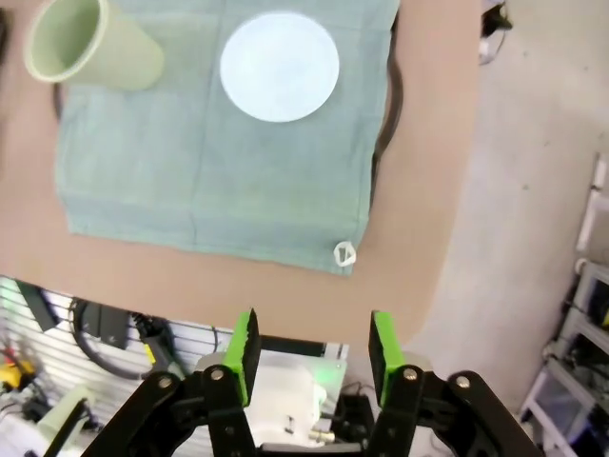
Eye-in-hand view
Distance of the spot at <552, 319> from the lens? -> 148.7 centimeters.
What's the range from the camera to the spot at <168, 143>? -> 37.0 centimeters.
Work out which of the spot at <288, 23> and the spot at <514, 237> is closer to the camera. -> The spot at <288, 23>.
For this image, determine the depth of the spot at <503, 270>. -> 140.4 centimeters.
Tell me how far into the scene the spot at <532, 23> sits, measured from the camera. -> 111.1 centimeters.
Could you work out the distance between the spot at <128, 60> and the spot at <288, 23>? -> 15.9 centimeters.
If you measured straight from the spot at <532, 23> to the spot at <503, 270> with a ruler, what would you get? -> 115.9 centimeters.
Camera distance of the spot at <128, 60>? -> 26.5 centimeters.
